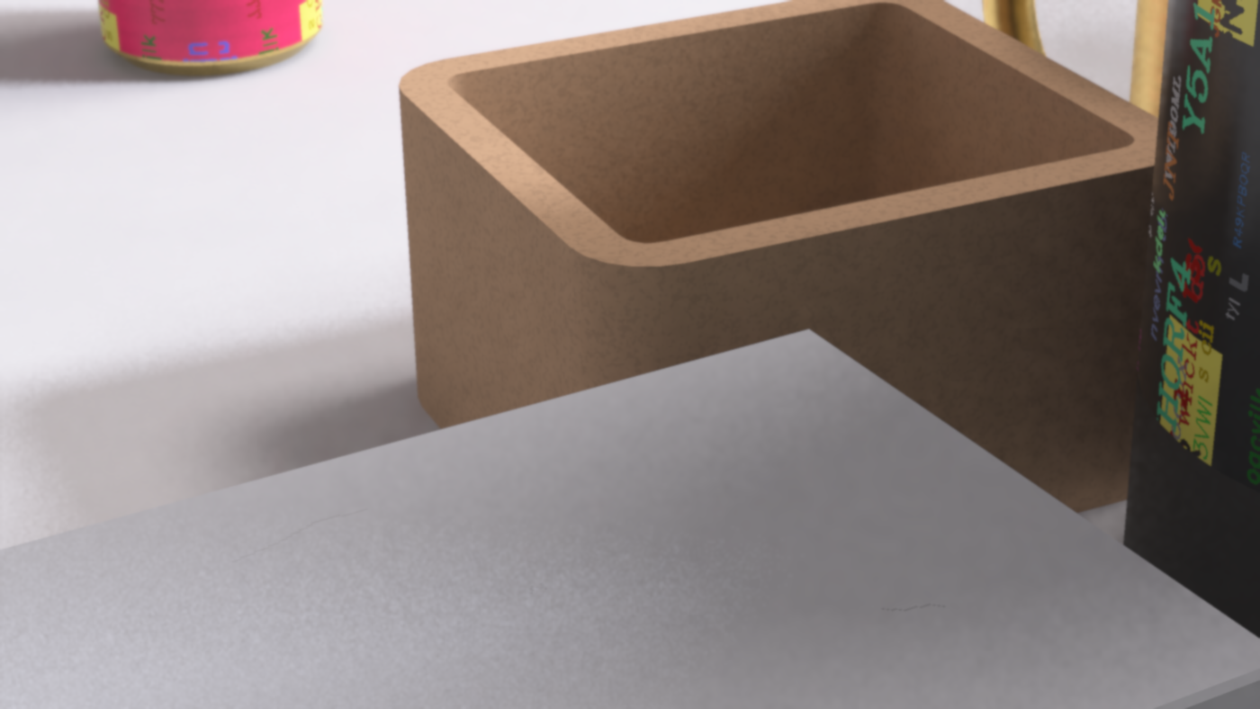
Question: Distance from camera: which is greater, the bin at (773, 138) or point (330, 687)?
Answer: bin at (773, 138)

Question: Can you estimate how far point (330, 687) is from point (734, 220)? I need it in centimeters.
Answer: 20.3

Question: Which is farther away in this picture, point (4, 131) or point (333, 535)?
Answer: point (4, 131)

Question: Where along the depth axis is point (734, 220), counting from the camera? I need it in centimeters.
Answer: 45.0

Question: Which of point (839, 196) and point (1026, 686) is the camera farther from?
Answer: point (839, 196)

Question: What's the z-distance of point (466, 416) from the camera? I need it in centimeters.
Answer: 41.0

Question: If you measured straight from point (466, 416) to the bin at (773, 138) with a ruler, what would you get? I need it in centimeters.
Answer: 8.0

